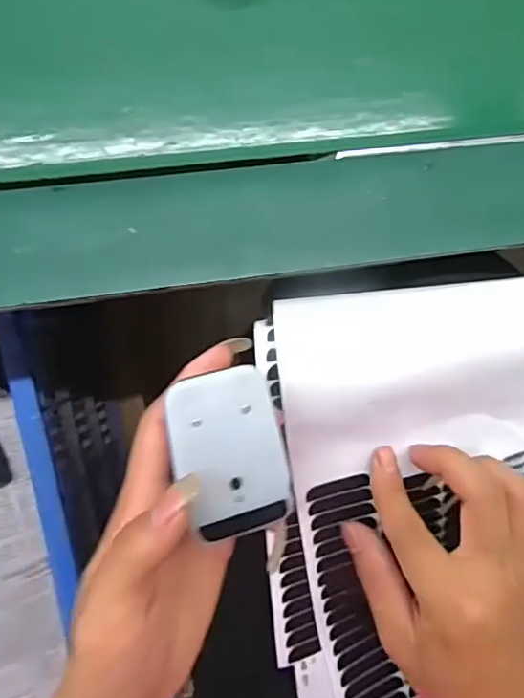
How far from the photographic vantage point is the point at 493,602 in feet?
0.866

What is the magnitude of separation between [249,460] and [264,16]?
122.9 centimetres

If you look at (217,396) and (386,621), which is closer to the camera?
(217,396)

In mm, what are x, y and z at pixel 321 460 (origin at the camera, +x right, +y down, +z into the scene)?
(34, 58, 309)

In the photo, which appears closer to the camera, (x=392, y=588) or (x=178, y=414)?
(x=178, y=414)

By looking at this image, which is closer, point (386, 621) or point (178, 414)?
point (178, 414)

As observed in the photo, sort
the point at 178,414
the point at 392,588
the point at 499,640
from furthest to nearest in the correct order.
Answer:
the point at 392,588 > the point at 499,640 > the point at 178,414

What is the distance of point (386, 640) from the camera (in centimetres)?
30.3

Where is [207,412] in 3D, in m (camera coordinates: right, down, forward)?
(-0.020, 0.025, 0.243)

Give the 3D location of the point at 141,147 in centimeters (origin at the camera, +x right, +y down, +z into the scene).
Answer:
(-5.4, -9.5, 26.4)

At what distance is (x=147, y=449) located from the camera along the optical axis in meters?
0.259

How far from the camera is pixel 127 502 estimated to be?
0.252m

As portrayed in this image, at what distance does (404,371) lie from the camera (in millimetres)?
302

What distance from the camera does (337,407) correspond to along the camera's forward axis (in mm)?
303

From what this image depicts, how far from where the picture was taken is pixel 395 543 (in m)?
0.290

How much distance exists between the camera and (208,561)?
0.287 metres

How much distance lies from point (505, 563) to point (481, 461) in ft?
0.156

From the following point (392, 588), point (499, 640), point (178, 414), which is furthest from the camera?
point (392, 588)

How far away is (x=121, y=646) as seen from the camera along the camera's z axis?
0.230 metres

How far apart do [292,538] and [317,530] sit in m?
0.015

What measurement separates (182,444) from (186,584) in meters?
0.072

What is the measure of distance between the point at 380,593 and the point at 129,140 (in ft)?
0.844

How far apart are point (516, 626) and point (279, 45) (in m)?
1.267
